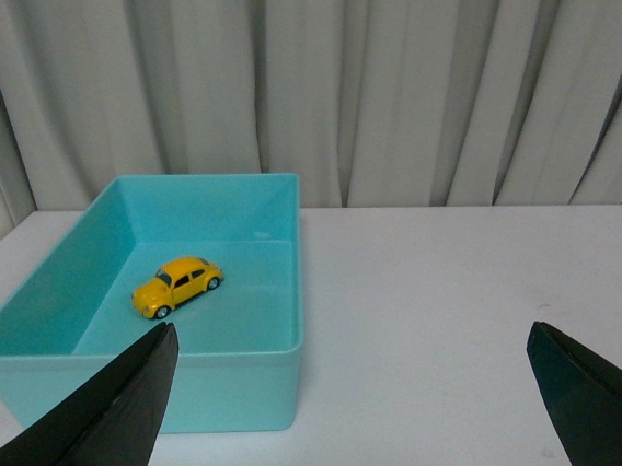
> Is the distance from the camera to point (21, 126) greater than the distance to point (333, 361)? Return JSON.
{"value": true}
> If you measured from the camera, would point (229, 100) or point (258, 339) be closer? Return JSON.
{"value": "point (258, 339)"}
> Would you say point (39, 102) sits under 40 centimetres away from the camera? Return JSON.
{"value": false}
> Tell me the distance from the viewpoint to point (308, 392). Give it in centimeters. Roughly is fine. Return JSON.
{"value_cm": 39}
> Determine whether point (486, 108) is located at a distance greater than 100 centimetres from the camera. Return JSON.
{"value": false}
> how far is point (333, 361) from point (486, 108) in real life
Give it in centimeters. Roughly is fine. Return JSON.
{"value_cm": 40}
